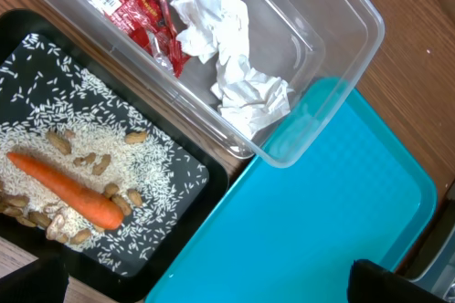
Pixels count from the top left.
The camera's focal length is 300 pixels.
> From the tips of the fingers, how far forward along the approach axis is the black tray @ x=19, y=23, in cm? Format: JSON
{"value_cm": 24.2}
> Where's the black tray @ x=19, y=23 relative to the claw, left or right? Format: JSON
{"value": "left"}
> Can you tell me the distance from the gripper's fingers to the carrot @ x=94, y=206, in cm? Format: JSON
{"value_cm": 24.2}
